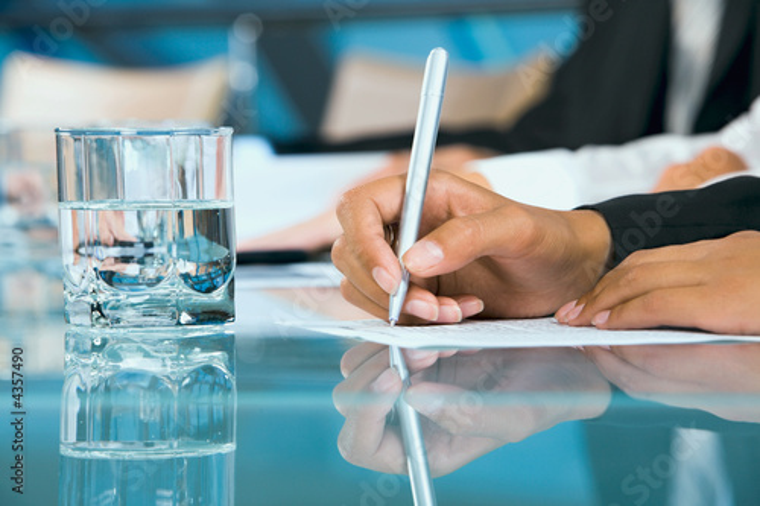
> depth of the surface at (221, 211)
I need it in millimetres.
about 621mm
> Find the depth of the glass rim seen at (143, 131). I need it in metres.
about 0.611m
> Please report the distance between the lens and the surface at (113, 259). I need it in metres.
about 0.609m
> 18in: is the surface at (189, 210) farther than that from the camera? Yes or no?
yes
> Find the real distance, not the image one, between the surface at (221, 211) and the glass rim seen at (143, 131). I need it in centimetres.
about 5.0cm
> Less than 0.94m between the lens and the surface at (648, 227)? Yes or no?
yes
